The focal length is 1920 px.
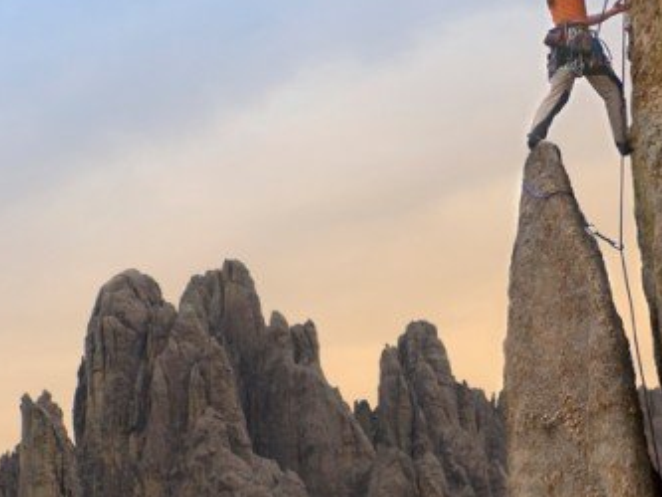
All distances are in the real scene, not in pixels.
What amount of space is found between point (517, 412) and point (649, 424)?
114cm

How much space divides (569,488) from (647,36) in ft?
14.0

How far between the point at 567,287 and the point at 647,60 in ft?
7.35

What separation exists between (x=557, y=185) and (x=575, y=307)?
4.40ft

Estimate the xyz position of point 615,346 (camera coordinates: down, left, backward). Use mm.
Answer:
(839, -2419, -16245)

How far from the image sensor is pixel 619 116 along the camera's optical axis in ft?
58.7

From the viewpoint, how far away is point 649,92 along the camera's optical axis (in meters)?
17.1

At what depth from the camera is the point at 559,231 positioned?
1708 cm

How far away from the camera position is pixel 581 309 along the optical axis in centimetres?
1658

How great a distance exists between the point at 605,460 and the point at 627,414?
16.7 inches

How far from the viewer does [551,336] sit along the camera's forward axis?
16.7m

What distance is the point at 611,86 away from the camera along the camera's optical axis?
17.9 meters

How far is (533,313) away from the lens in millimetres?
16887

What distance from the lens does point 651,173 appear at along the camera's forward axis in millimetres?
16150

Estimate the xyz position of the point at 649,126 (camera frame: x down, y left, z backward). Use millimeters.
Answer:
(-1069, -2781, -16657)

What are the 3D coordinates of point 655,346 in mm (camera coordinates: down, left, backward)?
(869, -2857, -16816)

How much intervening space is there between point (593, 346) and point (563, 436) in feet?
2.64

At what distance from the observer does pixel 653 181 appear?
16180mm
